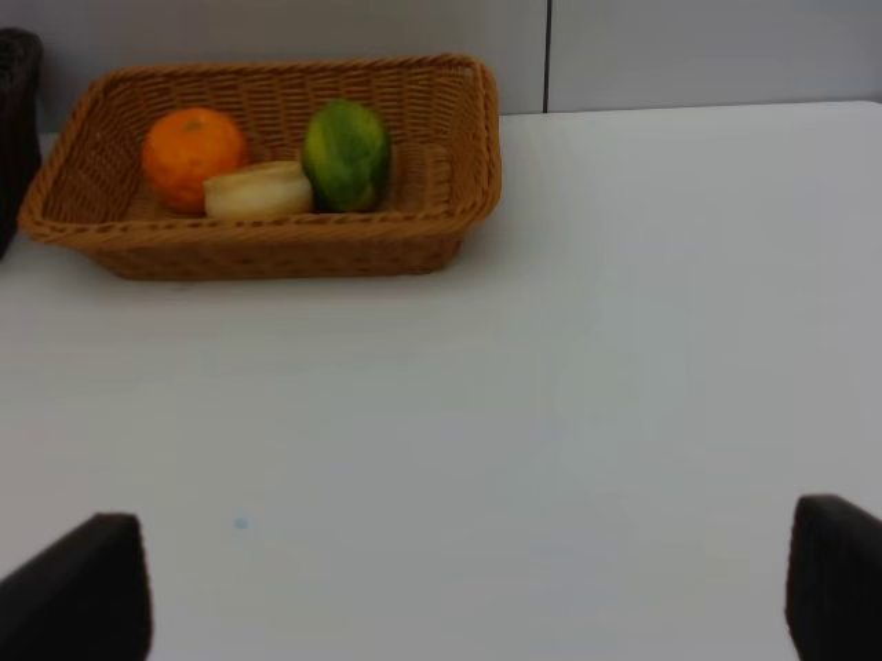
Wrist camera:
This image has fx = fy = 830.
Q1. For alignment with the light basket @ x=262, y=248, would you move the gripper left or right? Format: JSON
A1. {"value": "left"}

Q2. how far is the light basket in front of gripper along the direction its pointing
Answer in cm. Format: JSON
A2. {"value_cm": 40.9}

